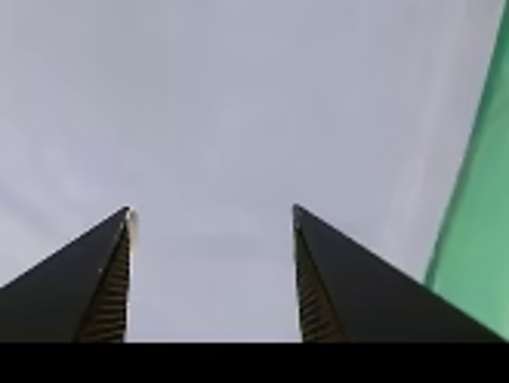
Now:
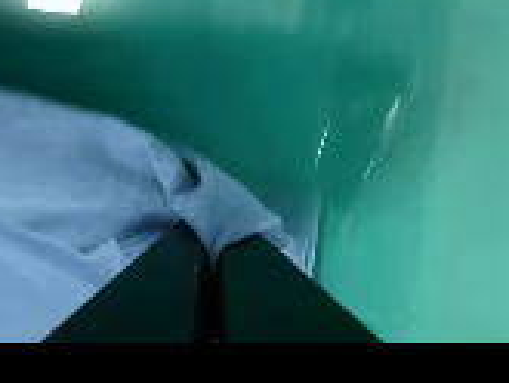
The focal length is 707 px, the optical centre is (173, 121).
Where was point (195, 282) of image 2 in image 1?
on the gripper
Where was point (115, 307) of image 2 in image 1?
on the gripper
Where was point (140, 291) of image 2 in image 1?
on the gripper
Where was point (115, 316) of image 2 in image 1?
on the gripper
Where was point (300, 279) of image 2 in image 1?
on the gripper
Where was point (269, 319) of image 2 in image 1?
on the gripper
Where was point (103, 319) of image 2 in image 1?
on the gripper
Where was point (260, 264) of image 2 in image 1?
on the gripper
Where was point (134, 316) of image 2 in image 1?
on the gripper
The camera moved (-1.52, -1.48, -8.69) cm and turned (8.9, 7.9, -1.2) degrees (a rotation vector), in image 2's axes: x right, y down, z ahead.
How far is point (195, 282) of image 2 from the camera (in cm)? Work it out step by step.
Same point in image 1: it moves with the camera, so can't triangulate
Depth ≈ 12.5 cm
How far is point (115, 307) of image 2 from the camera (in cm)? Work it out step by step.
Same point in image 1: it moves with the camera, so can't triangulate
Depth ≈ 11.4 cm
